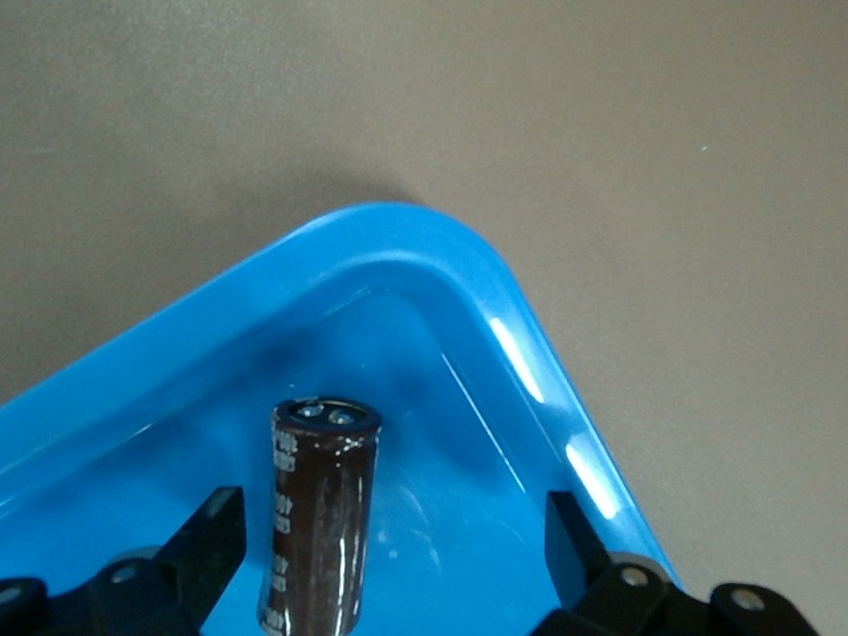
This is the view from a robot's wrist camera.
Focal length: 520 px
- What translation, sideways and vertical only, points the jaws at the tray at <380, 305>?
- 0 cm to the left; 7 cm up
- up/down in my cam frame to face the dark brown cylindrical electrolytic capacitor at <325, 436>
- Up
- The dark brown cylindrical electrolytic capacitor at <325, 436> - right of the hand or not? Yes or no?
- No
